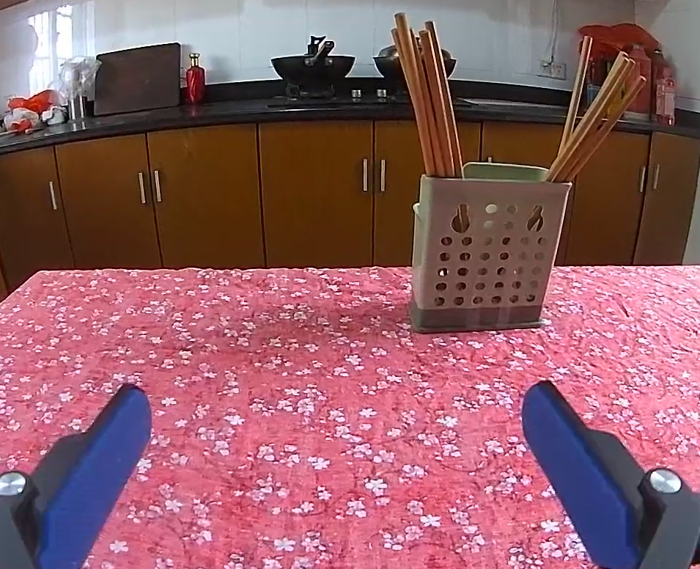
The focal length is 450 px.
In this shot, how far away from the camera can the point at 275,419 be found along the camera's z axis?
0.983 feet

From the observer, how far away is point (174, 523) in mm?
212

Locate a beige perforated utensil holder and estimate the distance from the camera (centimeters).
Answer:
(488, 262), 38.1 centimeters

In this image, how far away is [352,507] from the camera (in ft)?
0.766

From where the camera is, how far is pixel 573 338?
0.393 meters

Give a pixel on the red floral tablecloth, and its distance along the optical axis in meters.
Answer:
[311, 408], 0.314 meters

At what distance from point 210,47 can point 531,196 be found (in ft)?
6.081

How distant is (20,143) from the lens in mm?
1281

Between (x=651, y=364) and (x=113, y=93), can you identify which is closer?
(x=651, y=364)

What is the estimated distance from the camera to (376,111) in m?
1.393

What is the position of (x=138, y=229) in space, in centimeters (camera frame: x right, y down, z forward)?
(-75.2, -19.2, 146.9)

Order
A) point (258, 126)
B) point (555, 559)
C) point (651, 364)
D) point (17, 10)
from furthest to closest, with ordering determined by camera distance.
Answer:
point (17, 10) > point (258, 126) > point (651, 364) > point (555, 559)

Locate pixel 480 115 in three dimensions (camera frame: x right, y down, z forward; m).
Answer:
(0.452, -0.575, 1.426)

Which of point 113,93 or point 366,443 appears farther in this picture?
point 113,93

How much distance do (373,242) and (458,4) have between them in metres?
1.218

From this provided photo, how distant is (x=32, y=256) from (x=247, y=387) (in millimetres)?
1644

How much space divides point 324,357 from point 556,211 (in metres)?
0.237

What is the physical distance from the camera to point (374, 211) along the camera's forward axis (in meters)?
1.538

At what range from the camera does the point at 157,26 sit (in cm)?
165.7
